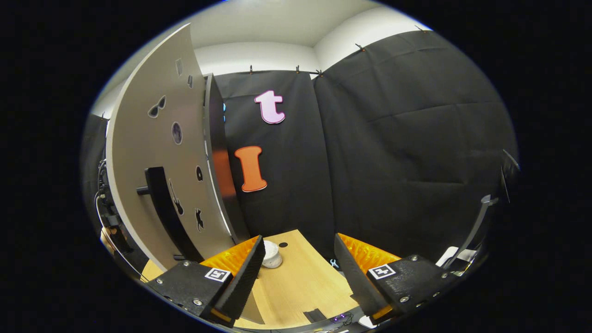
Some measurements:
I'd like to know which is nearer the camera: the point at (370, 189) or the point at (392, 199).
The point at (392, 199).
Camera-to-point at (365, 220) range in cm?
76.9cm.
Work out how far the point at (268, 101) is from the camera's viewpoint. Answer in cm.
93.7cm.
The point at (314, 134) is how far from the camera in cm?
101.9cm.
Quick one: depth of the point at (299, 164) in cm?
101.1cm.
